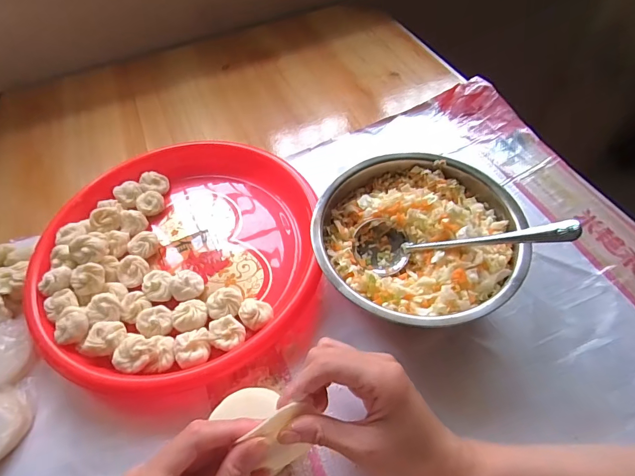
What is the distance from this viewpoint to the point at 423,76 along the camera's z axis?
0.603m

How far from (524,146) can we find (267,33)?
487mm

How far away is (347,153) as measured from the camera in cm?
51.1

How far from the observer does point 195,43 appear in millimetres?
715

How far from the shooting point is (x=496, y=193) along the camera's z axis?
1.189 ft

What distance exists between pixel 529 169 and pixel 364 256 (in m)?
0.266

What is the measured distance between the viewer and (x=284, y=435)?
0.244 meters

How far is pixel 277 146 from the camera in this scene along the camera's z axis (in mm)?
529

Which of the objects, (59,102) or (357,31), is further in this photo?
(357,31)

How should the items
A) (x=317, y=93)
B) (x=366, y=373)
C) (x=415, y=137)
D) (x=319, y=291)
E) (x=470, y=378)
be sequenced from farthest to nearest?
(x=317, y=93) > (x=415, y=137) > (x=319, y=291) > (x=470, y=378) > (x=366, y=373)

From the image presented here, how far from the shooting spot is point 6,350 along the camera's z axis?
1.134 feet

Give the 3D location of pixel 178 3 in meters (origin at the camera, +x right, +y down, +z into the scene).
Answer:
(-0.247, -0.419, 0.685)

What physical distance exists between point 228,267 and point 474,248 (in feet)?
0.807

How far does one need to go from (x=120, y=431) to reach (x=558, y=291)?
1.380 ft

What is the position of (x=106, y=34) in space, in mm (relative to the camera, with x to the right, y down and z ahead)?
(-368, -356, 671)

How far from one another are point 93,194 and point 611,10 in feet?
4.856

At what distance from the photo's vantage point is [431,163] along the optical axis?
396mm

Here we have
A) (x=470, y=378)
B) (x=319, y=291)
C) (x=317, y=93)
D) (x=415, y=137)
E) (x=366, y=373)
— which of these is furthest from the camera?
(x=317, y=93)

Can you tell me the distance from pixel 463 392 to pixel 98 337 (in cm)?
32.3

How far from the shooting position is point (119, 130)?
0.573 meters

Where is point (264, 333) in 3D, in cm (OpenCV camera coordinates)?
(-4.7, 8.5, 33.9)

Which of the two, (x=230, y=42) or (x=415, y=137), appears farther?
(x=230, y=42)

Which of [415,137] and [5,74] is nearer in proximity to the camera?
[415,137]
